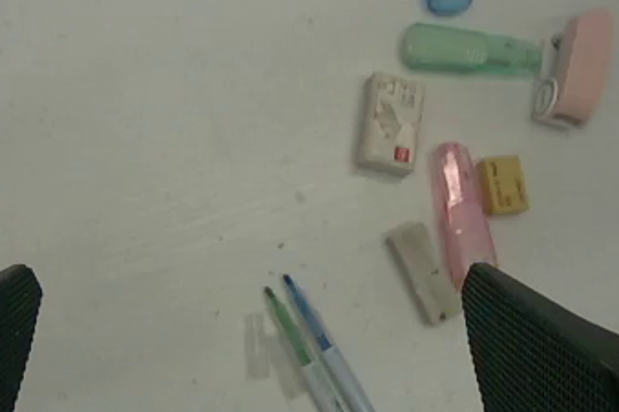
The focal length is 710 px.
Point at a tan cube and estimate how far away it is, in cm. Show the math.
Position in the image: (501, 185)
Edge pixels: (498, 157), (507, 213)
Size in pixels = sqrt((507 - 498)^2 + (213 - 157)^2) = 57 px
Actual size: about 3.2 cm
Distance = focal length * actual size / size in pixels = 710 * 3.2 / 57 = 39.9 cm
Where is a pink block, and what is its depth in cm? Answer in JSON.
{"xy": [579, 64], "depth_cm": 40.0}
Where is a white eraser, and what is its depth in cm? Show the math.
Position in the image: (393, 123)
Edge pixels: (385, 172), (397, 76)
Size in pixels = sqrt((397 - 385)^2 + (172 - 76)^2) = 97 px
Actual size: about 5.5 cm
Distance = focal length * actual size / size in pixels = 710 * 5.5 / 97 = 40.3 cm
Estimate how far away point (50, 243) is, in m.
0.366
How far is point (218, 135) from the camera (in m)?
0.393
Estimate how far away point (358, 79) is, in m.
0.414
